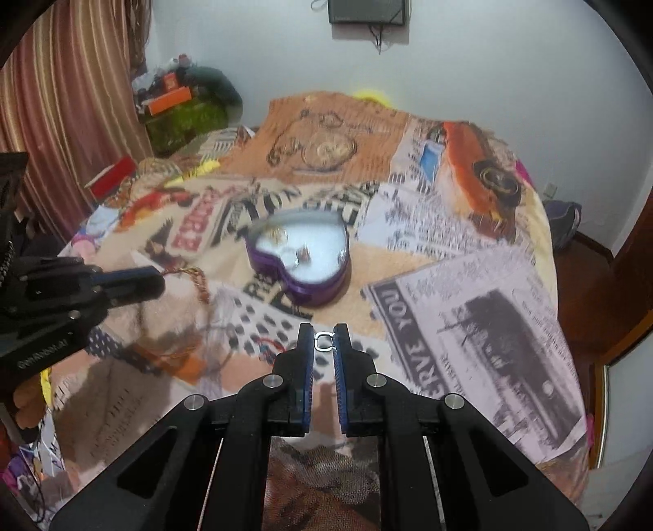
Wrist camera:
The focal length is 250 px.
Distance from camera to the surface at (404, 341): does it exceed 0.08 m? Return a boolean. true
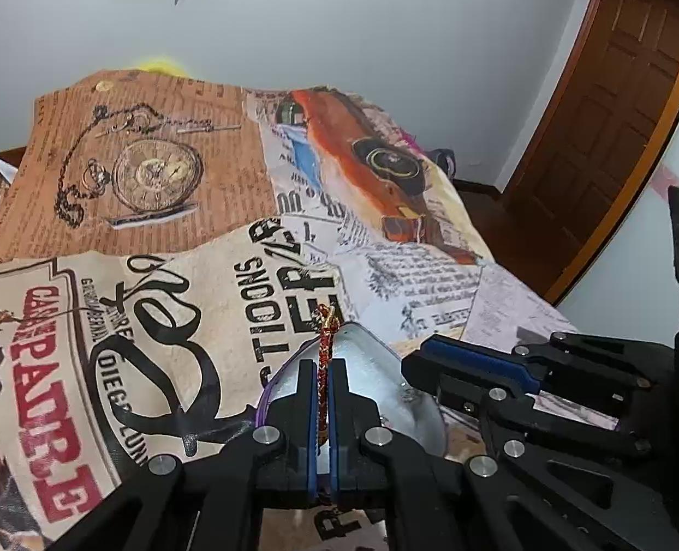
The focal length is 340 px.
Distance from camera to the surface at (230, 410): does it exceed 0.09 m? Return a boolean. true
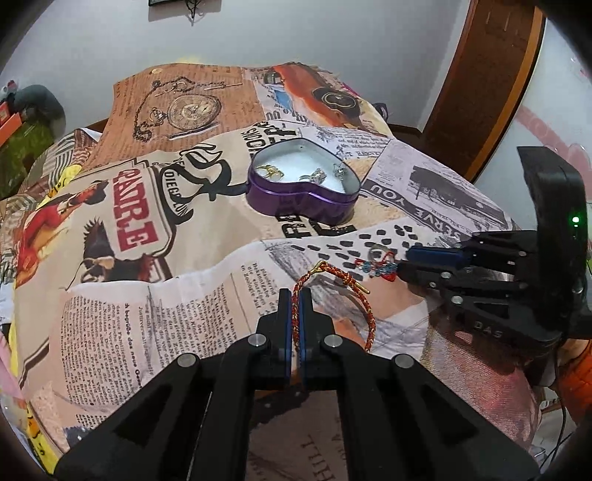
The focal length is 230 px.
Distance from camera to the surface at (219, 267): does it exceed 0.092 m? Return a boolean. true
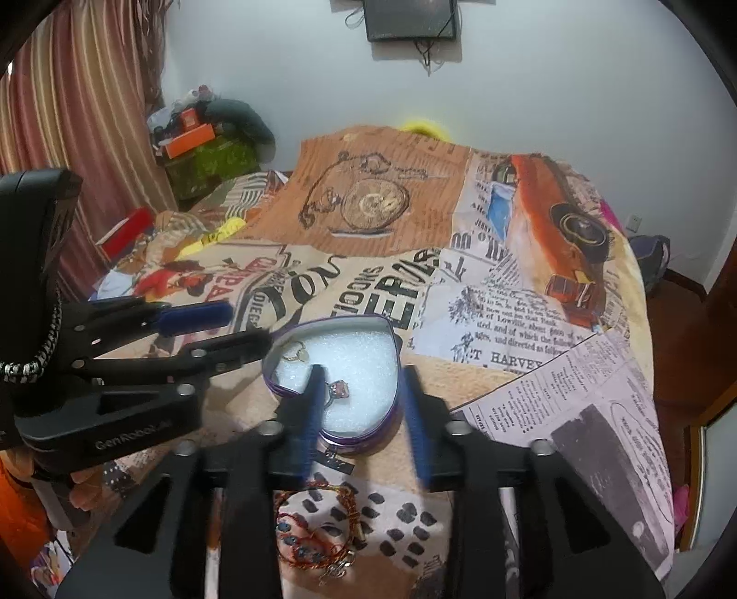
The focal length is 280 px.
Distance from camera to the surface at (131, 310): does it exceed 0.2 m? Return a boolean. false
